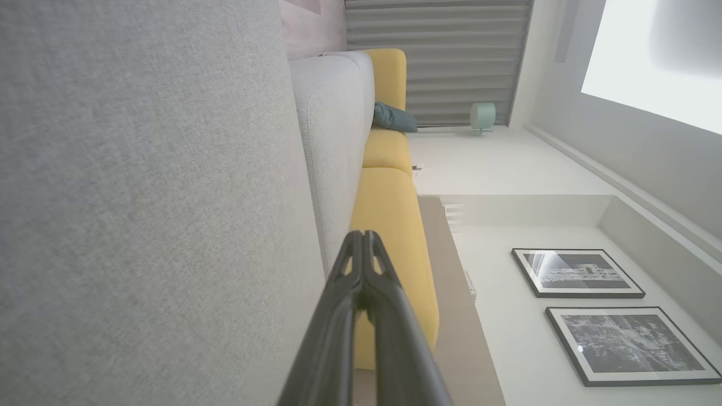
Q: Tell me the distance between the surface at <145, 372> and the surface at <506, 178>. Tell me briefly.
A: Straight line: 255 cm.
Q: Tell me the distance between the surface at <333, 363> and the surface at <411, 216>. Tell me briefly.
A: Straight line: 125 cm.
Q: Tell me the distance between the surface at <328, 26> and the surface at <574, 257>. Tell me briefly.
A: Straight line: 254 cm.
Q: Am I right that the surface at <609, 27> is closer to the camera than the surface at <145, 372>, or not? Write 1 for yes and 0 for no.
A: 0
